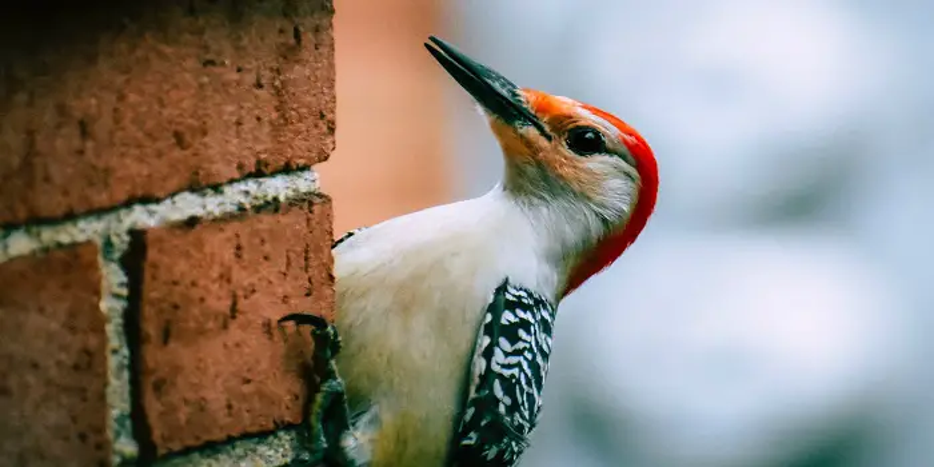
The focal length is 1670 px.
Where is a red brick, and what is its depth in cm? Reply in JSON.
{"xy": [231, 322], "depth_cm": 39.4}
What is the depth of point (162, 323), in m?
0.386
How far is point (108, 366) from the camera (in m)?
0.381
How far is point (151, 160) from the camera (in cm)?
38.2
